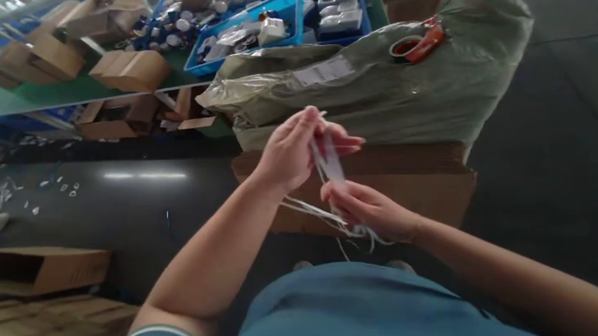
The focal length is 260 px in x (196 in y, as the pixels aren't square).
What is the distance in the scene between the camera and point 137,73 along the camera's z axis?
1066 mm

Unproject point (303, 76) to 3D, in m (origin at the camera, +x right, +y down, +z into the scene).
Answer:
(0.016, -0.421, 0.874)

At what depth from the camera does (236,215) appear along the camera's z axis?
0.991 ft

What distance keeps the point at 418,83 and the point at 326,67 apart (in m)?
0.291

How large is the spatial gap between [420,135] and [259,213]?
89.6cm

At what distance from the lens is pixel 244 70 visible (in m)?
0.976

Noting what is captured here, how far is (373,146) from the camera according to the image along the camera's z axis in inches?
44.76

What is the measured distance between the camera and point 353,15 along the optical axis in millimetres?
967

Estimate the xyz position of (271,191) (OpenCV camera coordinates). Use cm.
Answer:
(-3.4, 3.6, 30.8)

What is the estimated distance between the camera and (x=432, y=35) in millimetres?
769

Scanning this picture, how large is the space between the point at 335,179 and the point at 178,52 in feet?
4.868

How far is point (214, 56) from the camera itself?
3.444ft

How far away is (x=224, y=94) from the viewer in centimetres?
75.9

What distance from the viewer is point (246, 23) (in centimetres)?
103.2

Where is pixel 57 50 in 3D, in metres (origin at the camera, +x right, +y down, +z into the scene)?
(-1.655, -1.077, 1.369)
